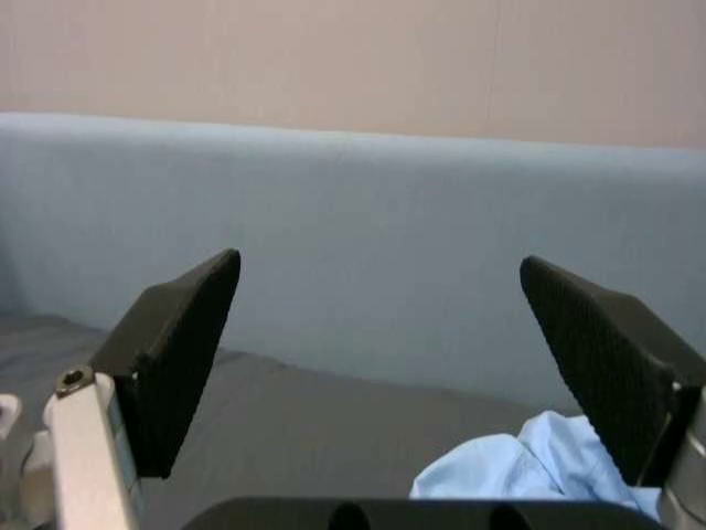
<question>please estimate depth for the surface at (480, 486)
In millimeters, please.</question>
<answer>403 mm</answer>
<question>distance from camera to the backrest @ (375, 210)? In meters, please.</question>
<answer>0.693 m</answer>
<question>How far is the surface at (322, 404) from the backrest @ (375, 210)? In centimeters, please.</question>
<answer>28.7 cm</answer>
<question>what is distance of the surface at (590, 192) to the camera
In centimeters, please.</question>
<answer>63.0 cm</answer>
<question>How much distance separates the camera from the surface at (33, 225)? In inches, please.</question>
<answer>32.4 in</answer>
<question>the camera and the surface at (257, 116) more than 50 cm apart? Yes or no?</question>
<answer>Yes</answer>
